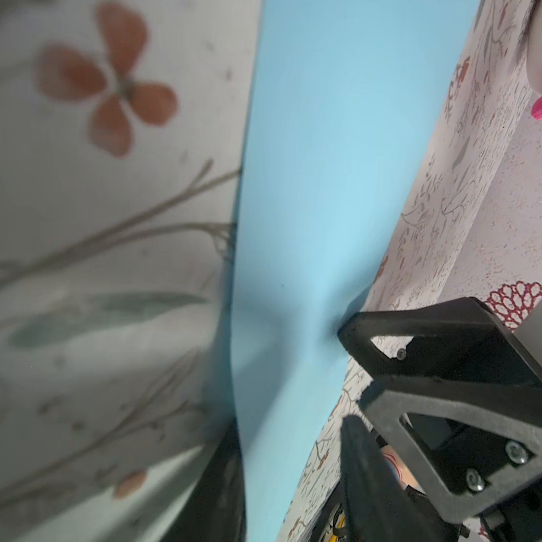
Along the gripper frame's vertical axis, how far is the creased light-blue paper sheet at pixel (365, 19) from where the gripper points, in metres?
0.096 m up
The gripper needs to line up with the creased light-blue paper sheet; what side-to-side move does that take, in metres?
0.014 m right
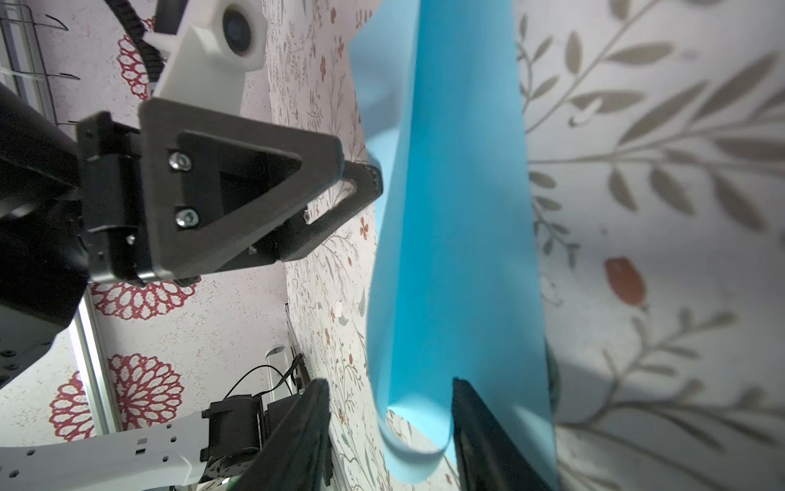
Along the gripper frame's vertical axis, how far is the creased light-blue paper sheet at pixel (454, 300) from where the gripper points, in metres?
0.019 m up
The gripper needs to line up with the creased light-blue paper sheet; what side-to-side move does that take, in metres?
0.026 m right
